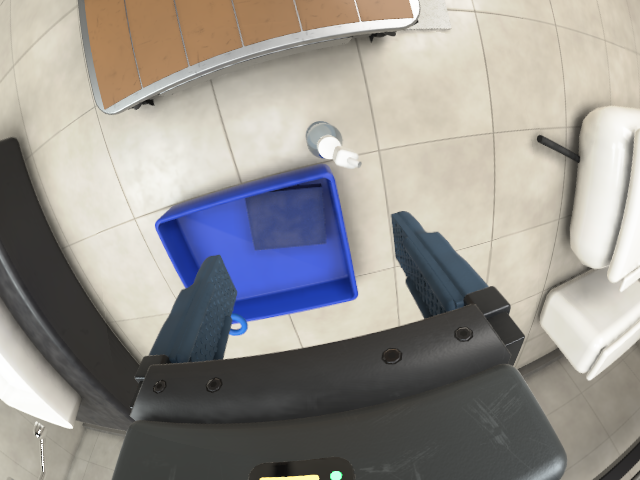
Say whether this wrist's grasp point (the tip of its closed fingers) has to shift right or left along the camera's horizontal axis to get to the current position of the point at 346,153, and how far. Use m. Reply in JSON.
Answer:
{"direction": "right", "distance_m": 0.036}

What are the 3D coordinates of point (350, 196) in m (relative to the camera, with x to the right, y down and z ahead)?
(0.067, -0.095, 0.605)

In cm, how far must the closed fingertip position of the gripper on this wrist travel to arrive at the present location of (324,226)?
44.4

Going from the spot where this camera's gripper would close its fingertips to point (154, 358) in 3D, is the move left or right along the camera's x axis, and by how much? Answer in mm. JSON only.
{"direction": "left", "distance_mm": 53}

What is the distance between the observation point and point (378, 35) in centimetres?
40.7

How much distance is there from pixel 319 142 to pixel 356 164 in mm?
99

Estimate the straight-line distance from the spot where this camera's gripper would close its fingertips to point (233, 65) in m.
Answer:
0.381

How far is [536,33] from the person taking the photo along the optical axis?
1.380ft

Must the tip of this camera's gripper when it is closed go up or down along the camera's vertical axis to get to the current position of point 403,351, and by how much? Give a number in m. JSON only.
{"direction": "down", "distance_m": 0.016}

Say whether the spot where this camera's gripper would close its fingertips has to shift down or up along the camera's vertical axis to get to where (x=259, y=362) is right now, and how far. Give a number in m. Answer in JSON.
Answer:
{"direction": "down", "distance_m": 0.022}

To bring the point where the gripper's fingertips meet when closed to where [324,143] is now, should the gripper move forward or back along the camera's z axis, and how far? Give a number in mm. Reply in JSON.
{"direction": "forward", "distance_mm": 215}

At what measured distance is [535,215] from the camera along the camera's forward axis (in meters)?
0.659

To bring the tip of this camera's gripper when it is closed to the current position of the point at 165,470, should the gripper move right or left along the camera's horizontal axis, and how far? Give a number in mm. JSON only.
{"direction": "left", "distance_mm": 26}

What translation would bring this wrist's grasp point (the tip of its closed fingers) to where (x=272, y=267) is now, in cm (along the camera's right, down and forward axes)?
(-10.9, 5.8, 51.3)

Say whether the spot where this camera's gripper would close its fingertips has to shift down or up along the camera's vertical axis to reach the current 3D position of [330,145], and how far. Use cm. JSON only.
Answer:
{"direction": "up", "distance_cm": 13.9}

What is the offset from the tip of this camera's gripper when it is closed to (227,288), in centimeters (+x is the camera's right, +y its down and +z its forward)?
(-4.5, 1.8, -0.6)

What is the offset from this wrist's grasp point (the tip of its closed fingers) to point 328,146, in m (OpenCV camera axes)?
(0.018, -0.137, 0.217)

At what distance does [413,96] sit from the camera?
51.0cm

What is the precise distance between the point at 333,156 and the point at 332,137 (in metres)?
0.050
